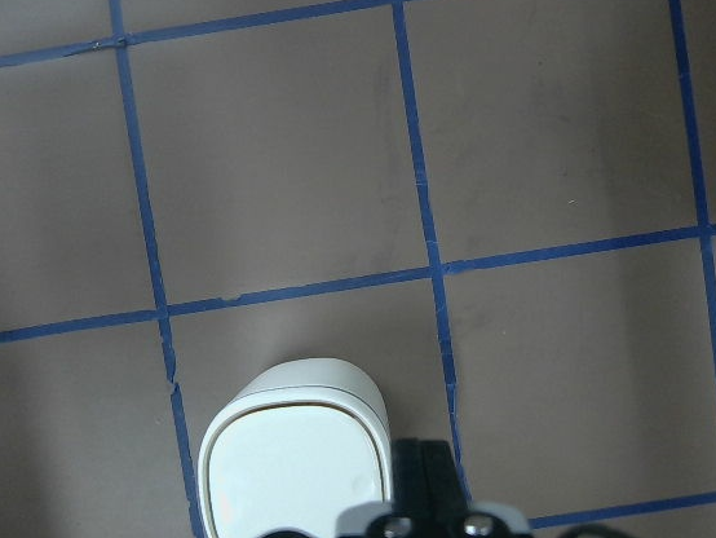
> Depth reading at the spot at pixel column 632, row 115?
50.3 centimetres
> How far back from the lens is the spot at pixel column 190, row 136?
51.9 centimetres
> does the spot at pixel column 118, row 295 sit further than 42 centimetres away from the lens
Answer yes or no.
Yes
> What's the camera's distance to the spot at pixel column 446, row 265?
52.1 centimetres
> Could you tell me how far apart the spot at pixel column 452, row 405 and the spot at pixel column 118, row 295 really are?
31.1 centimetres
